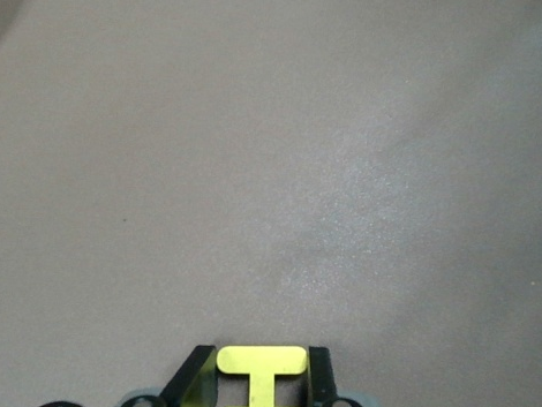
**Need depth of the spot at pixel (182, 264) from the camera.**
17.4 centimetres

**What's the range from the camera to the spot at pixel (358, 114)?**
20.2 centimetres

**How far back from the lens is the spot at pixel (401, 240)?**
17.9 centimetres

